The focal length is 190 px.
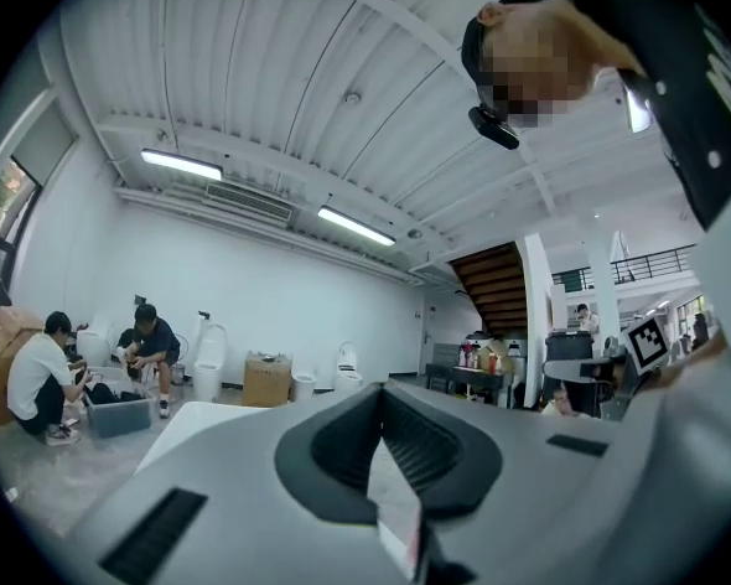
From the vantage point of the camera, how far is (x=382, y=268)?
371.5 centimetres

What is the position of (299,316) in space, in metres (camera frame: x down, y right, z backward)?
(0.419, -1.151, -3.162)

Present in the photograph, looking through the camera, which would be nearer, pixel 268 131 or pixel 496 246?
pixel 268 131

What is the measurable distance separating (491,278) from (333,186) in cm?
304.3

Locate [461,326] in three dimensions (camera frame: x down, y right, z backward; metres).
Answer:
(1.050, 2.919, -5.254)

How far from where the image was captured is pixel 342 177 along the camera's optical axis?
204.1 cm

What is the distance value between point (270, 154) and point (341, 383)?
334.1 centimetres

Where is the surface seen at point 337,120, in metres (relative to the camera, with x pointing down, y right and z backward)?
(-1.546, -0.270, -1.335)

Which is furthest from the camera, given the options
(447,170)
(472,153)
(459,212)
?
(459,212)

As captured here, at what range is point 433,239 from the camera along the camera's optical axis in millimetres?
2760

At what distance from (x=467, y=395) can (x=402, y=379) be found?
208.7cm

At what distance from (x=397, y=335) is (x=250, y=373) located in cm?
304.8

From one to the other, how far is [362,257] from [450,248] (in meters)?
1.59

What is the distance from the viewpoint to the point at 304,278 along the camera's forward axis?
10.846 ft

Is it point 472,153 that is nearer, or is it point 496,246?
point 472,153

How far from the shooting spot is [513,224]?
198.4 centimetres

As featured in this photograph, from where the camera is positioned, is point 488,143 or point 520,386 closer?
point 488,143

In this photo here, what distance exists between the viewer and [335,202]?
2.50 meters

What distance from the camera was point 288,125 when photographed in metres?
1.39

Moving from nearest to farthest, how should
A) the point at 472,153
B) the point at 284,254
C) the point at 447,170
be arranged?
the point at 472,153 < the point at 447,170 < the point at 284,254

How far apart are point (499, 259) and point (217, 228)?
4737mm

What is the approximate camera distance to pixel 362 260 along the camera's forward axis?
348.0cm

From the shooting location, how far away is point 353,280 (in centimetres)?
381.8
